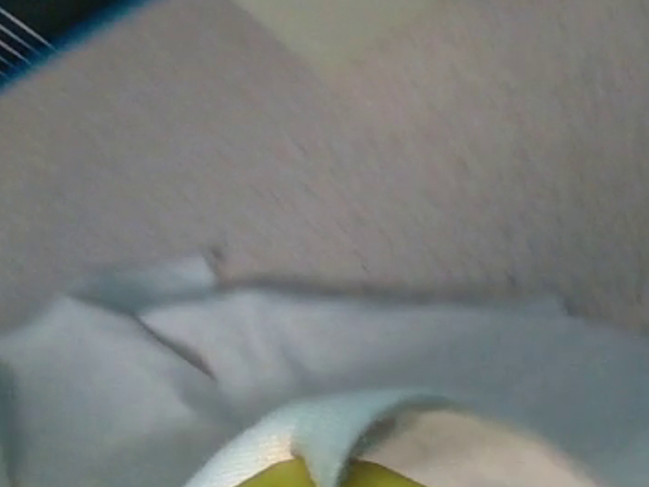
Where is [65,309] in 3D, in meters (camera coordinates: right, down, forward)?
(-0.184, 0.047, 0.511)

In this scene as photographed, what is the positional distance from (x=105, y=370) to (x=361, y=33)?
27.4 cm

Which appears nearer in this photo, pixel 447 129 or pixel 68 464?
pixel 447 129

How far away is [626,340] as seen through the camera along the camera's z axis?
317 millimetres

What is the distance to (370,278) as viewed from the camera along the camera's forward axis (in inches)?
15.83

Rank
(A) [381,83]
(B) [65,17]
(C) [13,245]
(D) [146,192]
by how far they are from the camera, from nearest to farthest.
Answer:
(A) [381,83] < (D) [146,192] < (C) [13,245] < (B) [65,17]

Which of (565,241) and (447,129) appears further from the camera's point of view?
(447,129)

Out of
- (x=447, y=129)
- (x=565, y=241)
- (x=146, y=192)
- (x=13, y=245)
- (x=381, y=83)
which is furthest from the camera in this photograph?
(x=13, y=245)

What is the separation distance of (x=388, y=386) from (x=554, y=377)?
0.085 m

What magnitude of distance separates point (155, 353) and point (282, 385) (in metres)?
0.104

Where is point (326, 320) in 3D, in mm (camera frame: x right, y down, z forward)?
(1, 43, 405)

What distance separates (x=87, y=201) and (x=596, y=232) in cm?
39.7

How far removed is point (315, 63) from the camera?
47.0cm

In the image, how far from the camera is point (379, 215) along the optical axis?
415mm

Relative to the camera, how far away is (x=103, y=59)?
63.6 cm

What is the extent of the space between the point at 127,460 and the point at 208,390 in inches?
2.73

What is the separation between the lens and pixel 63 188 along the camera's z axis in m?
0.600

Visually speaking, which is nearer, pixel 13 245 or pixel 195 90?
pixel 195 90

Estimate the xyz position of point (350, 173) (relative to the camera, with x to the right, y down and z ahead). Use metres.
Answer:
(0.016, -0.042, 0.438)

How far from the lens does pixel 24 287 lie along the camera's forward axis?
1.908ft

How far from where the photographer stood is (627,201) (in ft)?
1.114

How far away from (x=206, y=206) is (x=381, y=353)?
0.182 m

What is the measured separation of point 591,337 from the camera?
32.5cm
